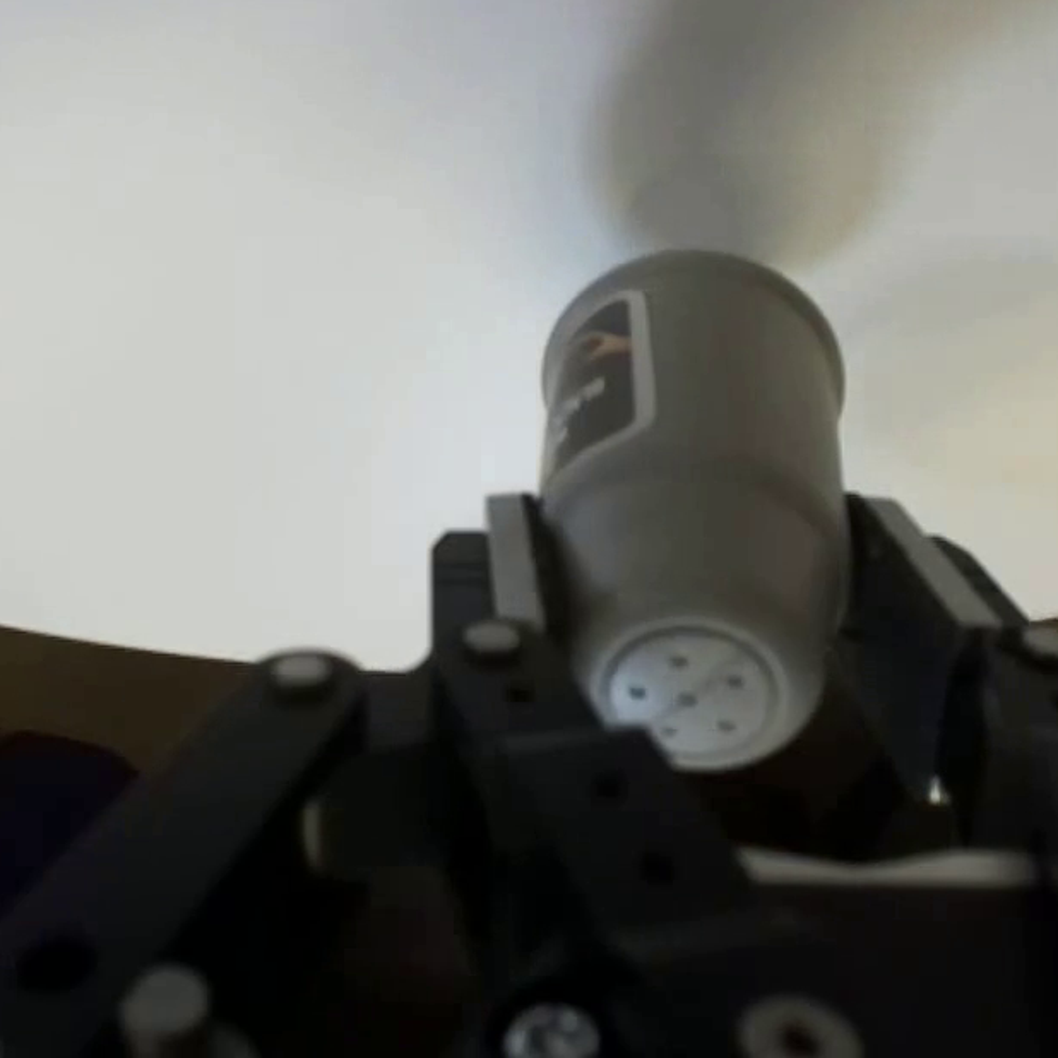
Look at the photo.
To fit around the salt shaker, the fingers should spread 37 millimetres.
The picture puts the salt shaker at a depth of 155 millimetres.
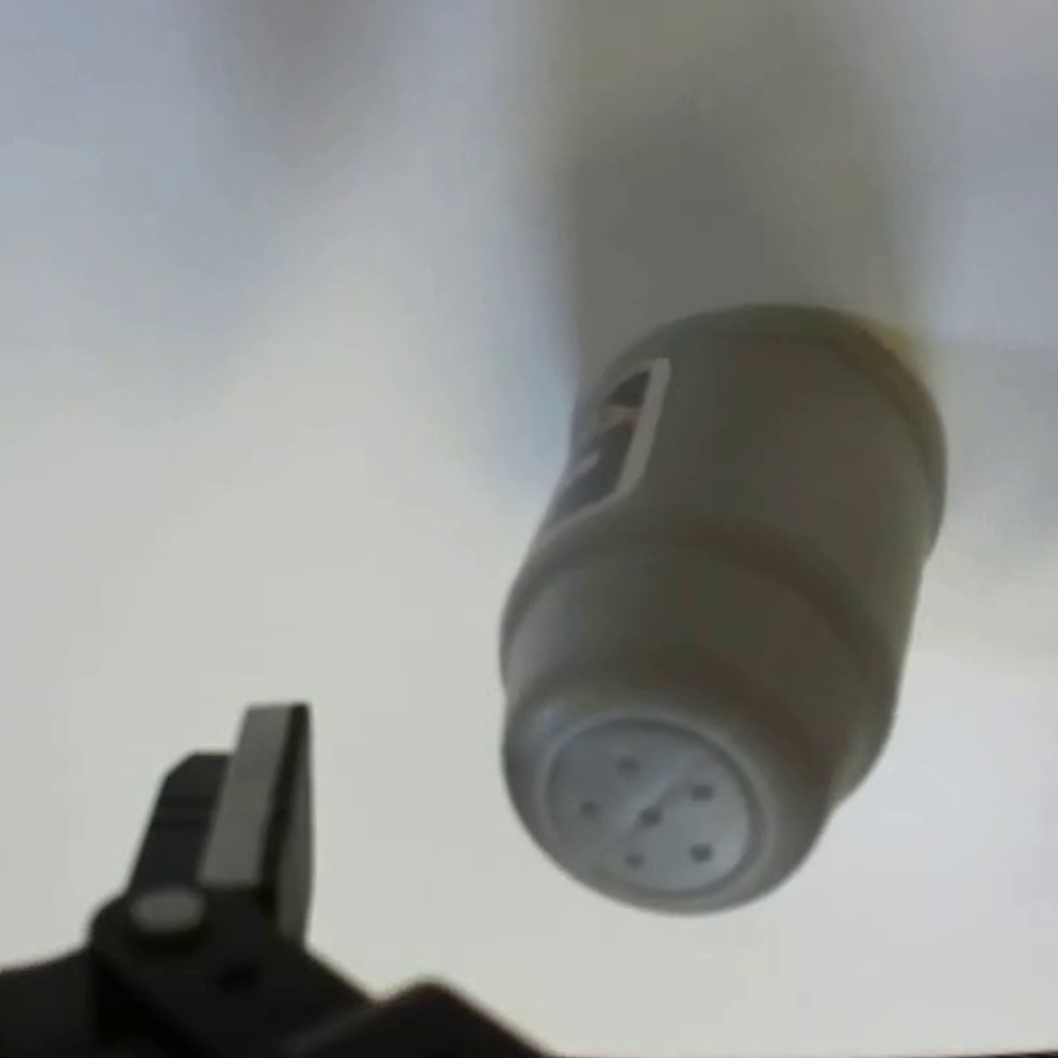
To fit around the shaker, the fingers should spread 39 millimetres.
The picture puts the shaker at a depth of 147 millimetres.
